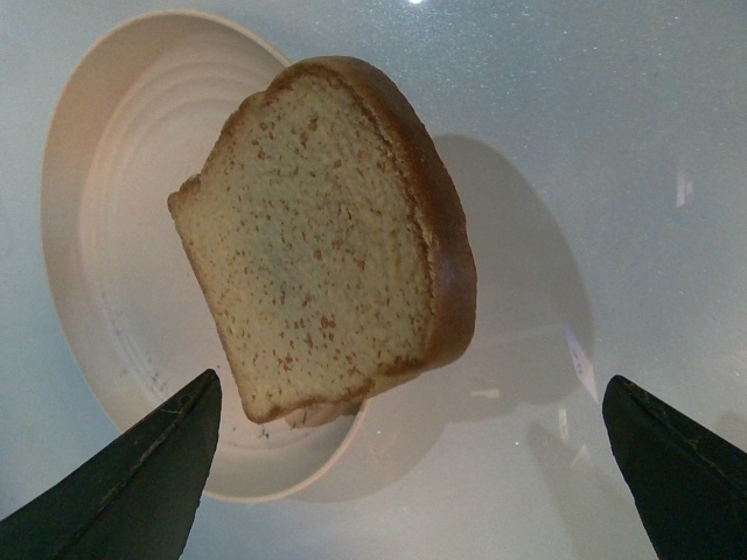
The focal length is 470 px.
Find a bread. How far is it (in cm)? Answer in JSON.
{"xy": [315, 246], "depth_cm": 14.4}
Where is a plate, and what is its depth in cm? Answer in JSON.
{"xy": [105, 176], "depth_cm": 25.1}
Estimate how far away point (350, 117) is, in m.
0.121
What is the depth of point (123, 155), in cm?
24.5
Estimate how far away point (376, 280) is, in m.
0.128
